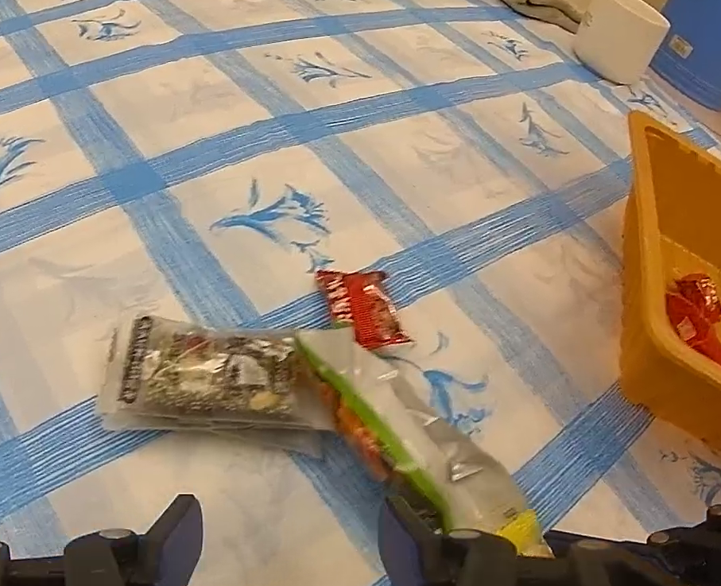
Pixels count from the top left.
Which is nearer to the camera, would you say: pixel 376,25 or pixel 25,52? -> pixel 25,52
For pixel 327,560 and pixel 545,277, which is farther from the camera? -> pixel 545,277
i need the depth for pixel 622,126
In centimetres, please. -> 48.0
How far is pixel 231,15 from where the picture was taken, in centimetres? -> 43.0
From the camera, how far is pixel 90,119, in centimetres? -> 31.1
